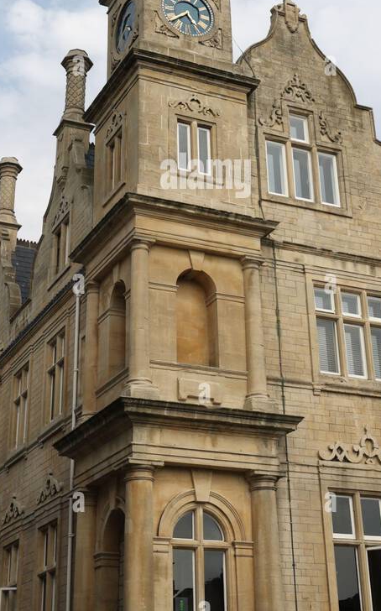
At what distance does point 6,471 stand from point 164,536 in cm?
1213

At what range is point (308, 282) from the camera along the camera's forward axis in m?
23.2

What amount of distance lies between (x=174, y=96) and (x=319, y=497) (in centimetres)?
932

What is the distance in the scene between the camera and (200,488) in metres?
19.7

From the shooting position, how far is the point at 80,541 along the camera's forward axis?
21.4m

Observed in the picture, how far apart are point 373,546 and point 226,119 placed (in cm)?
996

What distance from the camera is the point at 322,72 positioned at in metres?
25.8

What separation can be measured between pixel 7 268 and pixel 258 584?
1724cm

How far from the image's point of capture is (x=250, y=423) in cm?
2007

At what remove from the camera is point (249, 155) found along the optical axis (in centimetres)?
2340

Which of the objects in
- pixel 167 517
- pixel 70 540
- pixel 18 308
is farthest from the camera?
pixel 18 308

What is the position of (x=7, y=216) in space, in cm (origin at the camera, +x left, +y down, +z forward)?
(647, -317, 3571)

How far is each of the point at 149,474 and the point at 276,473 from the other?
9.06 ft

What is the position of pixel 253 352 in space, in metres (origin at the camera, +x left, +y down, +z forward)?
(-1.32, 0.96, 21.11)

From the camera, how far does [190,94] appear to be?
75.1 feet

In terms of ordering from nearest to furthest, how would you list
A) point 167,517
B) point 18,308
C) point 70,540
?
1. point 167,517
2. point 70,540
3. point 18,308

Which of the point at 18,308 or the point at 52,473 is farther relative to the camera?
the point at 18,308

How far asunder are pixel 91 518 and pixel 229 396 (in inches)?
154

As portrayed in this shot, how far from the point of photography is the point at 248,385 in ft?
68.7

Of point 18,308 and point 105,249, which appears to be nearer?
point 105,249

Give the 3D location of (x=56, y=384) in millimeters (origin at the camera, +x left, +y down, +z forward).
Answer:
(3463, 2034, 26469)

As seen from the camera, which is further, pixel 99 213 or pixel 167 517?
pixel 99 213

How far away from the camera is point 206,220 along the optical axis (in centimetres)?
2150
